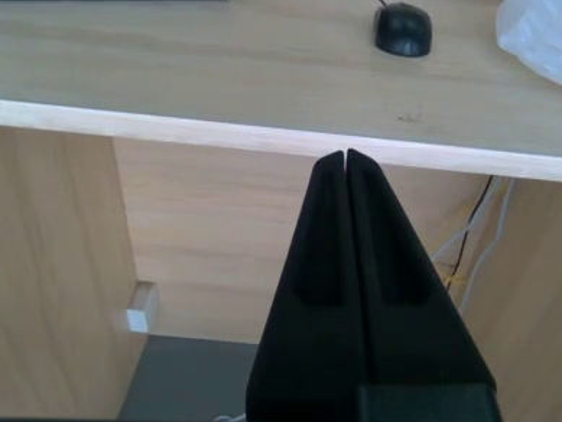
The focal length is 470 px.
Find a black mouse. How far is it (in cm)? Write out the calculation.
Location: (400, 22)
Edge pixels: (376, 30), (431, 30)
Apparent size = 431 - 376 = 55 px
Physical size ≈ 5.0 cm
Depth = focal length × physical size / apparent size = 470 × 5.0 / 55 = 42.7 cm
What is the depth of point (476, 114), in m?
0.342
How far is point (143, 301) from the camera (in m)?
1.078
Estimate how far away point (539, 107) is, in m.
0.361
